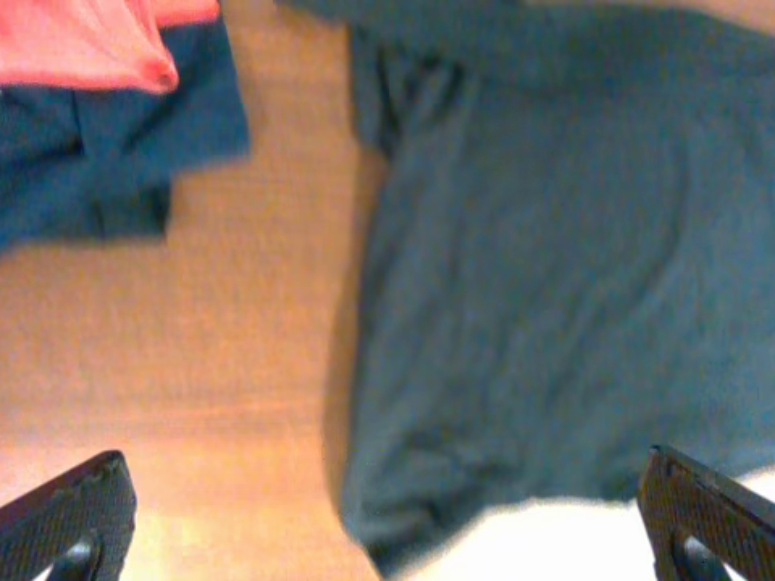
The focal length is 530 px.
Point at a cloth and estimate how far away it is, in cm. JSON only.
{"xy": [54, 167], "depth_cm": 30.5}
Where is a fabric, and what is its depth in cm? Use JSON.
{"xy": [63, 42], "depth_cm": 26.8}
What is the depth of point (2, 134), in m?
0.299
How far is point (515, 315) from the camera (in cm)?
43.1
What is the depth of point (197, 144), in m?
0.354
